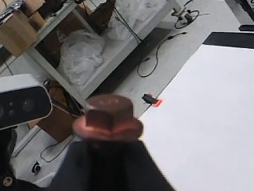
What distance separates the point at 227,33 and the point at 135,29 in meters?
2.05

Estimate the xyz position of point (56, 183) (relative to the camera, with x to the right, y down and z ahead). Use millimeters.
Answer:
(-18, 22, 96)

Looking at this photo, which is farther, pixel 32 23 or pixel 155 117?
pixel 32 23

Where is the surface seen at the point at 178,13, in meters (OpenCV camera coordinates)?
(0.404, -0.641, 2.962)

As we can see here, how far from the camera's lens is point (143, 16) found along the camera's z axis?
288.4 cm

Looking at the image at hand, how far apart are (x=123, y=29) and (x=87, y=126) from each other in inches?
111.39

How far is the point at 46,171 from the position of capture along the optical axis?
2.45 meters

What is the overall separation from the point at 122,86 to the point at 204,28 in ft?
2.33

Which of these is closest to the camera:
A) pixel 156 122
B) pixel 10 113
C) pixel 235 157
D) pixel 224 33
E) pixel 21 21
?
pixel 10 113

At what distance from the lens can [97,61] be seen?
9.123ft

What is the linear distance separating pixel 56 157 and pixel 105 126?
2.46 meters

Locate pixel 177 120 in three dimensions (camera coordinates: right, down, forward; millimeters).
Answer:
(92, 46, 714)

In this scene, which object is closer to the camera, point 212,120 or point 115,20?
point 212,120

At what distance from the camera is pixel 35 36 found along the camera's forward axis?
238.7 centimetres

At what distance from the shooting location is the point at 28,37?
235.5 centimetres

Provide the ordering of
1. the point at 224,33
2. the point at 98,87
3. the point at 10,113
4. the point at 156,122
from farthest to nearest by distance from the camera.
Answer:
the point at 98,87, the point at 224,33, the point at 156,122, the point at 10,113

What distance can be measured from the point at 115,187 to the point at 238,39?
2.366ft

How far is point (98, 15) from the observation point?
3.17 meters

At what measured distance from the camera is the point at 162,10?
112.45 inches

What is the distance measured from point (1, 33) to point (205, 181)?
6.588 feet

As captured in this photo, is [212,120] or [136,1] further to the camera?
[136,1]

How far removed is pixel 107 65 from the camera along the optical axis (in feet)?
8.99

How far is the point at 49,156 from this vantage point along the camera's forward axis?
2.56 m
